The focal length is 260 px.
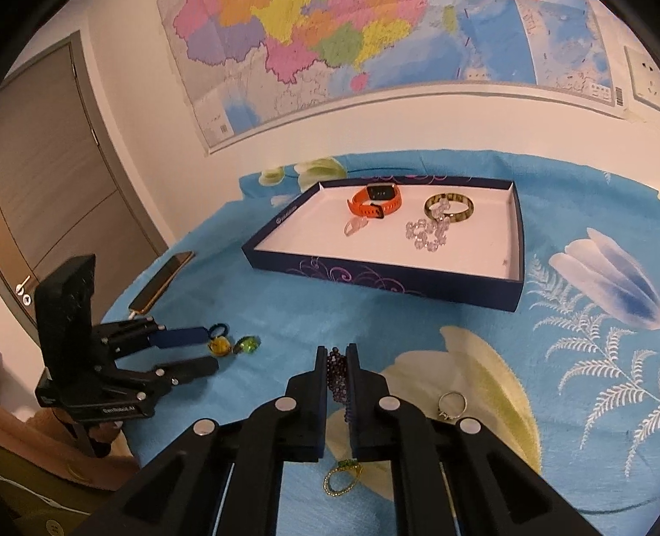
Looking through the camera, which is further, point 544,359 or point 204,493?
point 544,359

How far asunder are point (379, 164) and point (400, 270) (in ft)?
0.936

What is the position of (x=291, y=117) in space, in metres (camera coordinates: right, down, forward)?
(-0.078, -0.307, 0.466)

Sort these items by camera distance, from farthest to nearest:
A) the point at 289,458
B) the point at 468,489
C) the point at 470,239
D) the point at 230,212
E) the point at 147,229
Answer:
the point at 147,229, the point at 230,212, the point at 470,239, the point at 289,458, the point at 468,489

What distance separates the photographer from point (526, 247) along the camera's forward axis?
0.207m

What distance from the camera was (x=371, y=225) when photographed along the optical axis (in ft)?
1.026

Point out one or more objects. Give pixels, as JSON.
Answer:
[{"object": "watch", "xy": [376, 201]}, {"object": "gold chain ring", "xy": [342, 479]}, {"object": "silver ring", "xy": [451, 405]}, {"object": "bracelet", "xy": [338, 376]}, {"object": "bangle", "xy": [449, 208]}]

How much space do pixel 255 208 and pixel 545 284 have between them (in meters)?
0.499

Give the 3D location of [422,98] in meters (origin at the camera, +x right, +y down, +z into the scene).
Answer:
(0.139, -0.265, 0.324)

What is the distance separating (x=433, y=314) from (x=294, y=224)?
0.801 ft

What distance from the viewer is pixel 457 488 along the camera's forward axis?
4.4 centimetres

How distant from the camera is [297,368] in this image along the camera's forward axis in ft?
0.617

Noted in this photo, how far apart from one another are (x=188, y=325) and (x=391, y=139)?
41.4cm

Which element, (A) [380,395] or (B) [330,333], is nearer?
(A) [380,395]

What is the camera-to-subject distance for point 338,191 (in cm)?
40.7

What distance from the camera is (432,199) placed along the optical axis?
30.9 cm

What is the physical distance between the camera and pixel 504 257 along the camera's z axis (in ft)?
0.680

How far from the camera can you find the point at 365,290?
23.3cm
